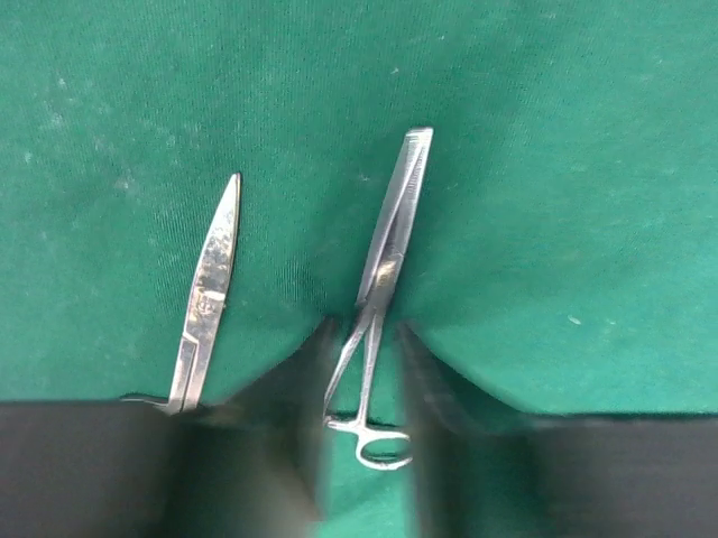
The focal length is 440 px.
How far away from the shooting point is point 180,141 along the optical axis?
105 mm

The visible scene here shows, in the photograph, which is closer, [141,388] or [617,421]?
[617,421]

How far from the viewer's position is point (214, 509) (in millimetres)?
44

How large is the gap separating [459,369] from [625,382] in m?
0.07

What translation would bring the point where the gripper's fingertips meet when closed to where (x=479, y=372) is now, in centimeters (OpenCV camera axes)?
(4.3, 1.8, 1.6)

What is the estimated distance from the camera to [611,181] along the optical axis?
4.47 inches

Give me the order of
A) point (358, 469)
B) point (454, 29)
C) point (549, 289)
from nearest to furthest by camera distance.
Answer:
point (454, 29) → point (549, 289) → point (358, 469)

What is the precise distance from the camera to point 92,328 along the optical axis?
0.15 m

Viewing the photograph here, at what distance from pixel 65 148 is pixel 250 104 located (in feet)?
0.16

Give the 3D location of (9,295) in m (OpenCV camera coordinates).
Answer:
(-0.112, 0.006, 0.137)

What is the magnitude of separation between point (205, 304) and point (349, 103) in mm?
79

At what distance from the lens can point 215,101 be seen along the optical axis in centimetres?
9.9

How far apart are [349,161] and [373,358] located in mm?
76

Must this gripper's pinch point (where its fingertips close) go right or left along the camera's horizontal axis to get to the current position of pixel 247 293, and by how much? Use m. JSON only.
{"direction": "left", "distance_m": 0.036}

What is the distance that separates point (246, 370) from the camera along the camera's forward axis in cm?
16.3

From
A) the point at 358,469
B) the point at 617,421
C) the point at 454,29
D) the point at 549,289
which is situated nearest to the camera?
the point at 617,421

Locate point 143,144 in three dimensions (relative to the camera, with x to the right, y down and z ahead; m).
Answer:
(-0.054, -0.032, 0.105)

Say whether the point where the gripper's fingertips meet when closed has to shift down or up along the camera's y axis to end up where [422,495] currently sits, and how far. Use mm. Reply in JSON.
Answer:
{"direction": "down", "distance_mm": 22}

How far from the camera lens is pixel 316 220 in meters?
0.12

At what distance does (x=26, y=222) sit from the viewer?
0.12 m

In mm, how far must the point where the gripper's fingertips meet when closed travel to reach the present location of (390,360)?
19

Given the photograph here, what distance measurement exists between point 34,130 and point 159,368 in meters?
0.09

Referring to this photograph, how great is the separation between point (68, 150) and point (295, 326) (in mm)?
80

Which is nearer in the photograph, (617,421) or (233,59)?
(617,421)

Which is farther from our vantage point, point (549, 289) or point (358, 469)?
point (358, 469)

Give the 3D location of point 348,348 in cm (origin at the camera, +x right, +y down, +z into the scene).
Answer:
(-0.7, 2.5, 15.5)

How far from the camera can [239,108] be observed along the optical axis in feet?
0.33
